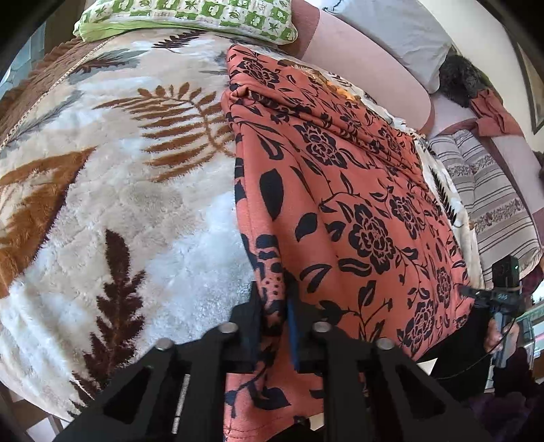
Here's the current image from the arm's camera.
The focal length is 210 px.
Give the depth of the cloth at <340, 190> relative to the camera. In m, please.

0.192m

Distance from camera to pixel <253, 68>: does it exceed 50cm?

No

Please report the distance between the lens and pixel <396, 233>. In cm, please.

21.1cm

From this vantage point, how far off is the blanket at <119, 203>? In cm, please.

11.0cm

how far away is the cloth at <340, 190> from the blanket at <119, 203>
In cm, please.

18.8cm

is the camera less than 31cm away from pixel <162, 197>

Yes

